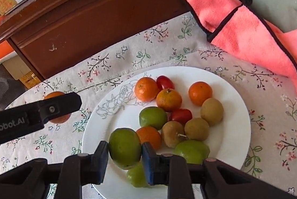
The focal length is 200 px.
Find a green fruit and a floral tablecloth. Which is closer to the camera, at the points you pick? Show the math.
Green fruit: at (123, 146), depth ≈ 13.5 cm
Floral tablecloth: at (287, 133), depth ≈ 16.5 cm
Depths: 13.5 < 16.5
Answer: green fruit
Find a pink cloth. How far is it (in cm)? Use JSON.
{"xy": [247, 25], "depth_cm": 24.6}
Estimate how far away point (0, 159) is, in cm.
32.1
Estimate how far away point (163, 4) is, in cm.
30.6
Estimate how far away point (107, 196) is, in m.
0.188
